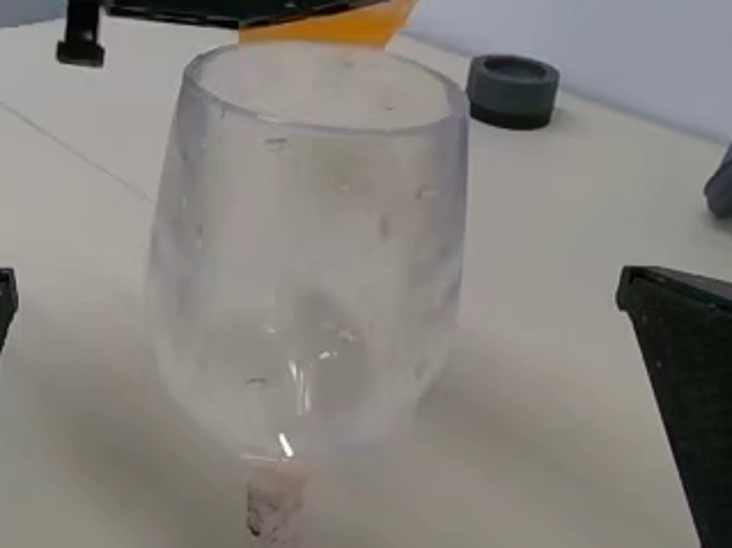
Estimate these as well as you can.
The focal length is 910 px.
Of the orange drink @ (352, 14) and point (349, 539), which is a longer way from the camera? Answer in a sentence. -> Between the orange drink @ (352, 14) and point (349, 539), the one lying at greater depth is point (349, 539).
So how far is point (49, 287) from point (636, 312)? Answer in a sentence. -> A straight line from point (49, 287) to point (636, 312) would be 335 millimeters long.
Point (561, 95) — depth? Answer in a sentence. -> Relative to the camera, point (561, 95) sits at a depth of 703 millimeters.
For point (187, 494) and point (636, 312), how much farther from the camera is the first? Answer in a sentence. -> The extra depth of point (187, 494) over point (636, 312) is 192 millimeters.
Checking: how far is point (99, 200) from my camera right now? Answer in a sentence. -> In camera coordinates, point (99, 200) has a depth of 472 millimeters.
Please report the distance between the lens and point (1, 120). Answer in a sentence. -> In camera coordinates, point (1, 120) has a depth of 555 millimeters.
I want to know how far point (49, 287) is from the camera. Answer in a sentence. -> From the lens, point (49, 287) is about 395 millimeters away.
